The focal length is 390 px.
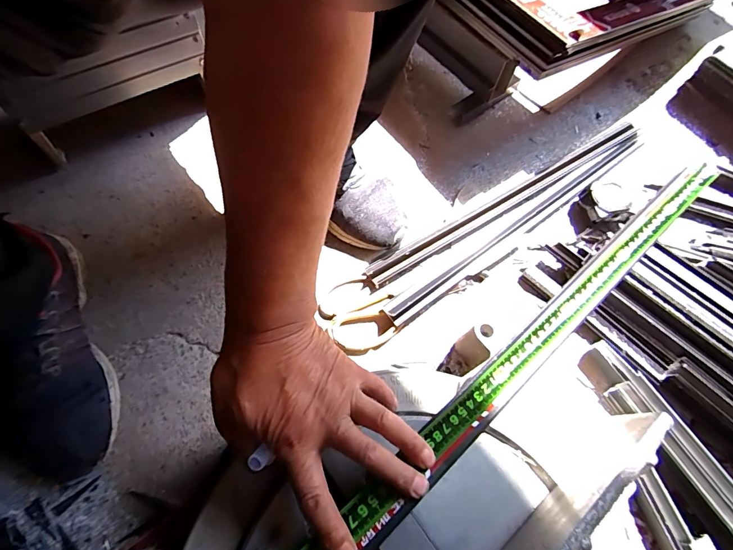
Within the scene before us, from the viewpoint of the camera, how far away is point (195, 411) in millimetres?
434

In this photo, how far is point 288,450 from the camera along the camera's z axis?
10.86 inches

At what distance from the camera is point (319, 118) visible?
219 mm

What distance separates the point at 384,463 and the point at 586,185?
0.547m

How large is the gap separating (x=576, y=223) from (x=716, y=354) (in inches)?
9.30

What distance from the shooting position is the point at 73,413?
0.394m

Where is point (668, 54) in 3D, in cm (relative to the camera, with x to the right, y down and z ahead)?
(60.6, -44.3, 74.9)

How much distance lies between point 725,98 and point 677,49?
0.464ft

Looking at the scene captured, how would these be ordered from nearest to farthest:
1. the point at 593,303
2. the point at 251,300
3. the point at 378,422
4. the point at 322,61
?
1. the point at 322,61
2. the point at 251,300
3. the point at 378,422
4. the point at 593,303

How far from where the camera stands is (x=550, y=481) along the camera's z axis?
0.334 meters

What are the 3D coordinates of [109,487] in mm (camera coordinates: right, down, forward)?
(-262, 217, 407)

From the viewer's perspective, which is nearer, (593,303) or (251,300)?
(251,300)

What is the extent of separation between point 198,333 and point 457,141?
0.498 metres

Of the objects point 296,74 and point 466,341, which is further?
point 466,341

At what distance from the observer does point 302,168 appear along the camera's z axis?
0.235 m

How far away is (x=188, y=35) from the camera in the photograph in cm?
52.0

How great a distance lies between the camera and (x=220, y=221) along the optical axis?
1.784 ft

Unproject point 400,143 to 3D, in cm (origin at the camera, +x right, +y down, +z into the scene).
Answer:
(5.6, -21.4, 62.3)

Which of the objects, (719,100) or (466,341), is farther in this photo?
(719,100)

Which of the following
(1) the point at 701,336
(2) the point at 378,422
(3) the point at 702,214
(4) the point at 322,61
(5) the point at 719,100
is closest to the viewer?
(4) the point at 322,61

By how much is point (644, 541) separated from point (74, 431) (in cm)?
58.0

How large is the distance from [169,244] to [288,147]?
0.379 m

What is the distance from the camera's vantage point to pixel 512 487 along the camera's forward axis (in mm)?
327
